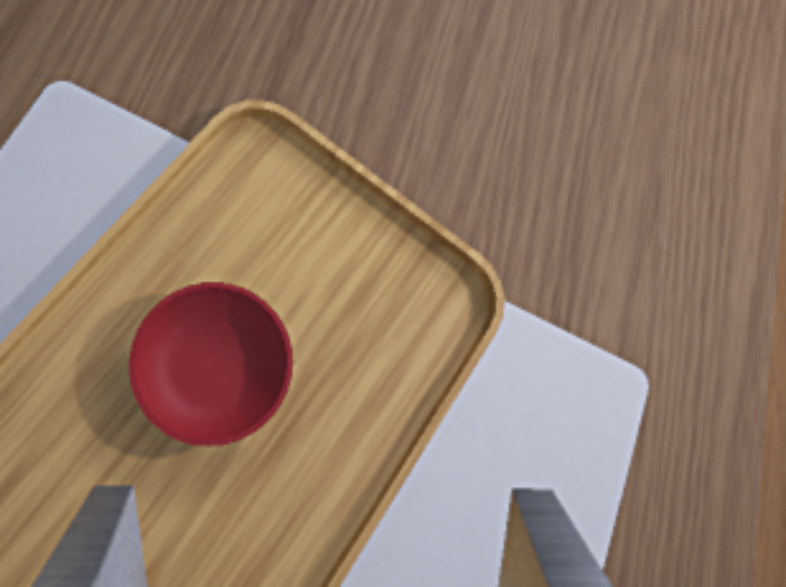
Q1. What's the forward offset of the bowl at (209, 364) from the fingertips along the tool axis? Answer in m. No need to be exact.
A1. The bowl at (209, 364) is 0.21 metres ahead.

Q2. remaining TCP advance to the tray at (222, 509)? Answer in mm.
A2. I'd say 168 millimetres.

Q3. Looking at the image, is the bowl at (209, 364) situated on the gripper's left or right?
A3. Looks like left.

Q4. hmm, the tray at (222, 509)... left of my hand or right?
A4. Going by the photo, left.

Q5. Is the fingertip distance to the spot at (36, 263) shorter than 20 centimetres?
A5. nope

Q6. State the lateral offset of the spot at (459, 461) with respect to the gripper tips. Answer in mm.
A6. 76 millimetres to the right or so.

